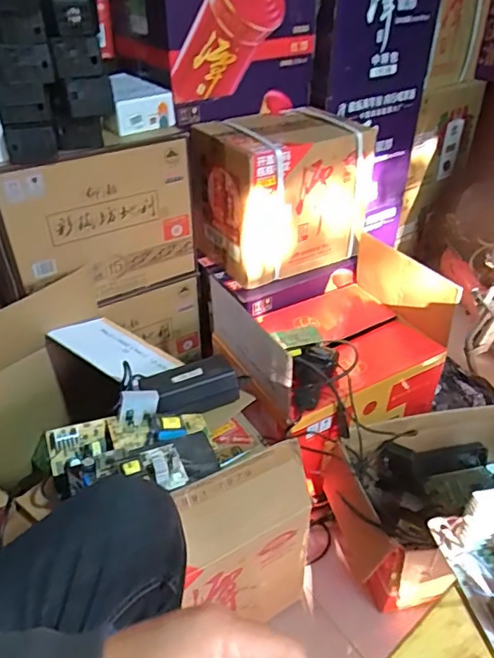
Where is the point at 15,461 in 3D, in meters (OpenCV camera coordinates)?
(-0.469, 0.268, 1.064)

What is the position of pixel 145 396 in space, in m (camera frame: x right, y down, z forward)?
(-0.151, 0.101, 0.782)

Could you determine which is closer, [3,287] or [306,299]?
[306,299]

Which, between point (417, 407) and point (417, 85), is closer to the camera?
point (417, 407)

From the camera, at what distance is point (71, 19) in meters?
0.822

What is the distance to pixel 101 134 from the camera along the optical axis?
966 millimetres

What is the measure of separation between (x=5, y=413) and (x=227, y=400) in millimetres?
466

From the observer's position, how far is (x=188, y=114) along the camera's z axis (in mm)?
1106

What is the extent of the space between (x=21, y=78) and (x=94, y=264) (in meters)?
0.353

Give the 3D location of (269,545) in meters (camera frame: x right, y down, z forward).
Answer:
(0.032, 0.303, 0.735)

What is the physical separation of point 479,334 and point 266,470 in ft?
2.755

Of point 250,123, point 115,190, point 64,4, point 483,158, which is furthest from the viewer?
point 483,158

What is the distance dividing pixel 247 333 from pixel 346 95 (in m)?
0.652

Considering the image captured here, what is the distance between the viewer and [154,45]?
3.550ft

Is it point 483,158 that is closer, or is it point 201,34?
point 201,34

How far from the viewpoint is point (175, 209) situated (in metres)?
1.086

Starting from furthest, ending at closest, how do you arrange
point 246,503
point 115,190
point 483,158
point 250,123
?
1. point 483,158
2. point 250,123
3. point 115,190
4. point 246,503

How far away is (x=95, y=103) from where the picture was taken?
0.876 m

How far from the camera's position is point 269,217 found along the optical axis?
1054 millimetres

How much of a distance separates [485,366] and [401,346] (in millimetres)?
530

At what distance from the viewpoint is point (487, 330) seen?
129.2 cm

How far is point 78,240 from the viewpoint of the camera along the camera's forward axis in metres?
1.007

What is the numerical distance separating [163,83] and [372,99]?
1.704 ft
